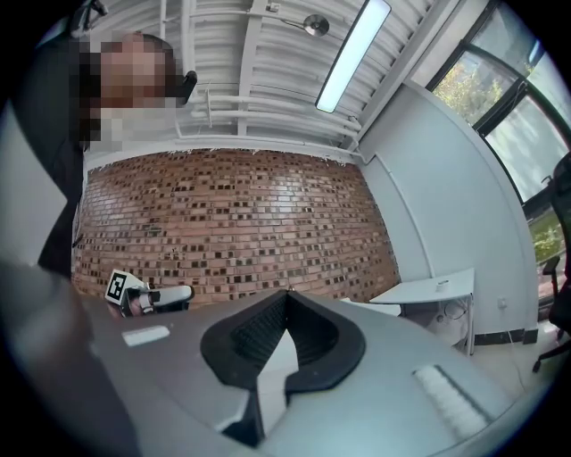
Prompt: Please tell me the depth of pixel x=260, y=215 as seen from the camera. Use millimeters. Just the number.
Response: 1123

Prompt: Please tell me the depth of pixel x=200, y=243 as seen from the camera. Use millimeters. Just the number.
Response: 905

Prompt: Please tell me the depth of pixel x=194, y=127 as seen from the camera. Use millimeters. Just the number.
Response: 1322

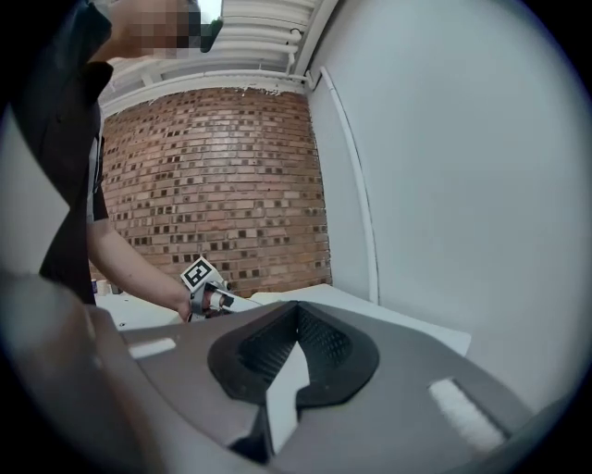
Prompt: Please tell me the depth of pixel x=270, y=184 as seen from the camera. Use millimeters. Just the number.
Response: 886

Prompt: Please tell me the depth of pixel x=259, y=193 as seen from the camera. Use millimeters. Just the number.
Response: 860

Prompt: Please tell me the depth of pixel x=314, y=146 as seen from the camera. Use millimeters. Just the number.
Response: 1014

